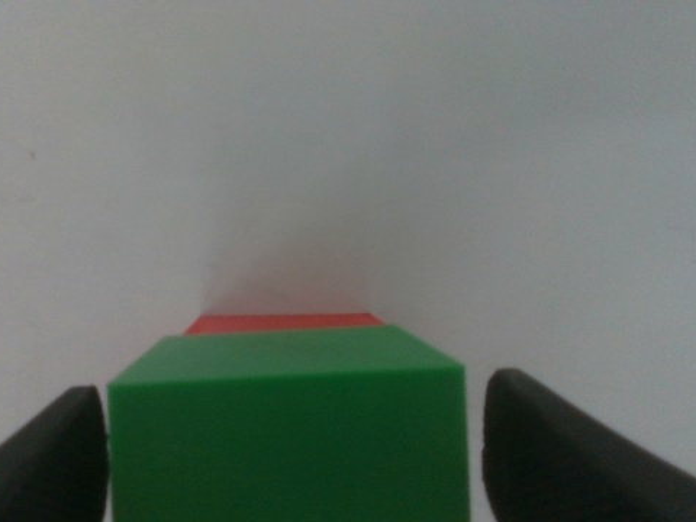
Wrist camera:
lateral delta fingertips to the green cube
Left by 0.2 cm
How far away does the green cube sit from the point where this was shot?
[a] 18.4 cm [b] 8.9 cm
[b]
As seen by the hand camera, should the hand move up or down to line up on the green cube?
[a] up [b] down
[a]
